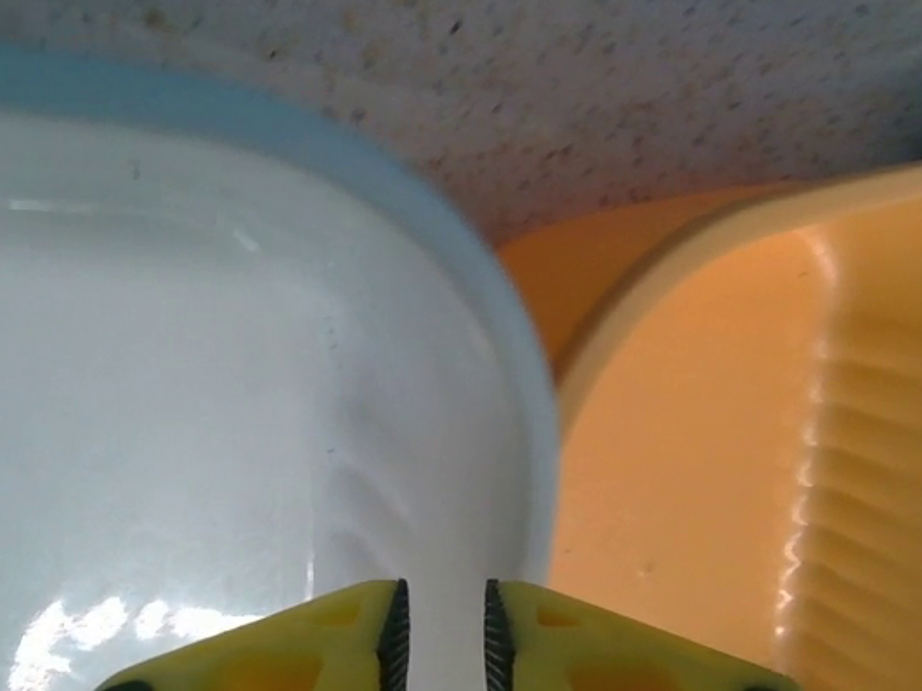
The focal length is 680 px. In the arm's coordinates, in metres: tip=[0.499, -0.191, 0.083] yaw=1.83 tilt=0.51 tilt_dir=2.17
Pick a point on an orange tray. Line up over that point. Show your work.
Orange tray: pixel (716, 471)
Going straight down, the gripper lands at: (318, 451)
Gap right in the image ≈ 0.123 m
Gap up in the image ≈ -0.034 m
Image right, in the arm's axes = (cos(yaw), sin(yaw)) = (cos(1.83), sin(1.83)) = (-0.256, 0.967)
Image up, in the arm's axes = (-sin(yaw), cos(yaw)) = (-0.967, -0.256)
Move = gap right × image right + gap up × image up = 0.123 × (-0.256, 0.967) + (-0.034) × (-0.967, -0.256) = (0.001, 0.128) m
New position = tip + move = (0.499, -0.191) + (0.001, 0.128) = (0.500, -0.063) m
Length of the move = √(0.001² + 0.128²) = 0.128 m
Lined up before moving (within 0.02 m)? 0.128 ≥ 0.02, so no
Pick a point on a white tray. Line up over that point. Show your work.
White tray: pixel (144, 385)
Going straight down, the gripper lands at: (318, 451)
Gap right in the image ≈ -0.032 m
Gap up in the image ≈ 0.019 m
Image right, in the arm's axes = (cos(yaw), sin(yaw)) = (cos(1.83), sin(1.83)) = (-0.256, 0.967)
Image up, in the arm's axes = (-sin(yaw), cos(yaw)) = (-0.967, -0.256)
Move = gap right × image right + gap up × image up = -0.032 × (-0.256, 0.967) + 0.019 × (-0.967, -0.256) = (-0.010, -0.036) m
New position = tip + move = (0.499, -0.191) + (-0.010, -0.036) = (0.489, -0.227) m
Length of the move = √((-0.010)² + (-0.036)²) = 0.037 m
Lined up before moving (within 0.02 m)? 0.037 ≥ 0.02, so no
